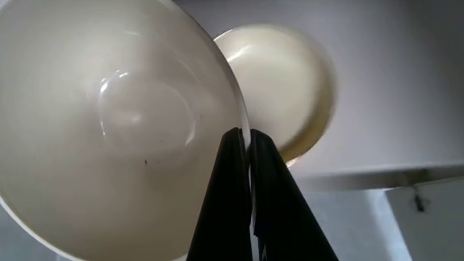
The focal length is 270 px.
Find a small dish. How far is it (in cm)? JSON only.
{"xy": [284, 77], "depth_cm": 27.0}
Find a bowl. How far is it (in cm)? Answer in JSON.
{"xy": [130, 114], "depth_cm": 18.1}
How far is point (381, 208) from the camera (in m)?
0.561
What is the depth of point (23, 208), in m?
0.141
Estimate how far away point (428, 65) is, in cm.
23.7
